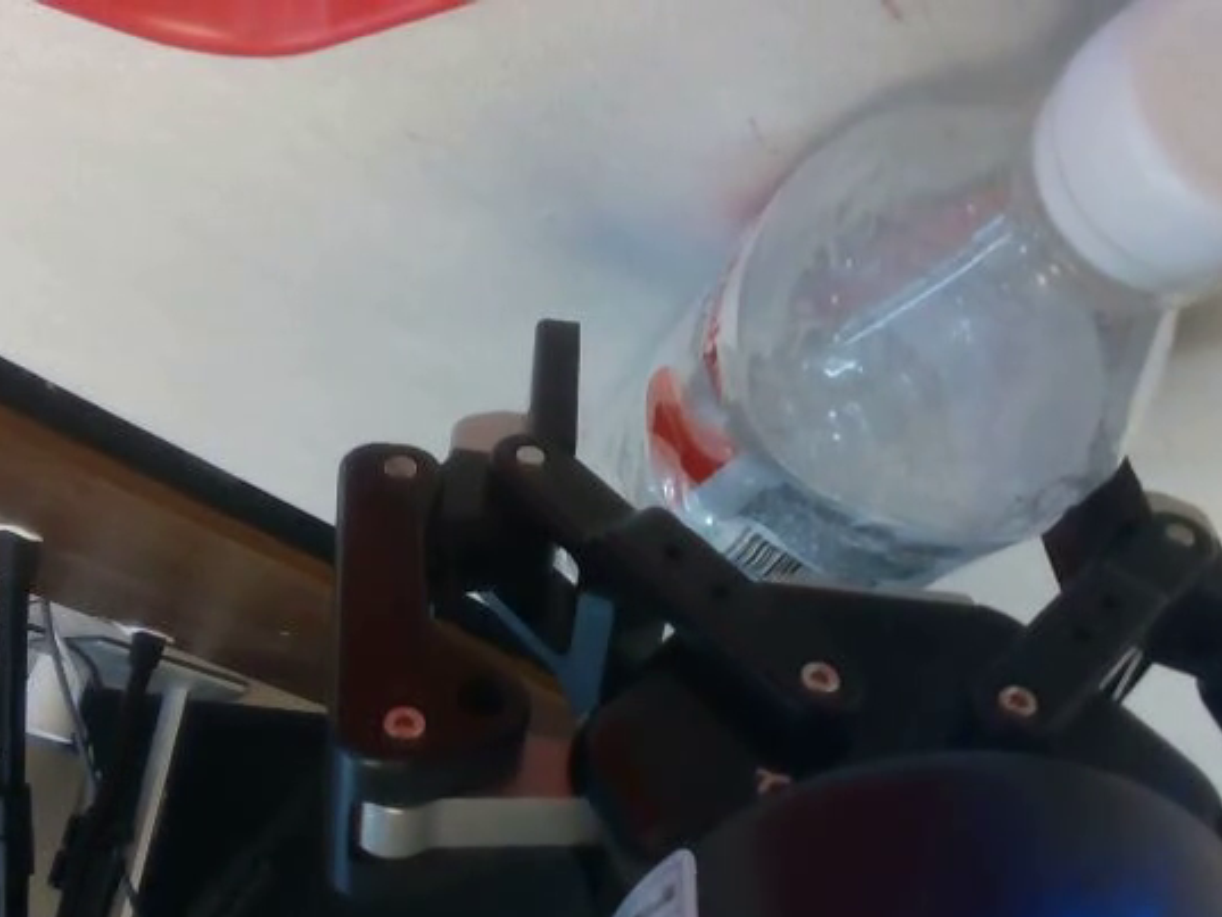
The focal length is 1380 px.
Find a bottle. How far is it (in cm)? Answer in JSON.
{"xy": [913, 369], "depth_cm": 19.3}
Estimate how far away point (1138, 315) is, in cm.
17.8
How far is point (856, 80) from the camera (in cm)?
21.3
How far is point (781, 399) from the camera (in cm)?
20.7
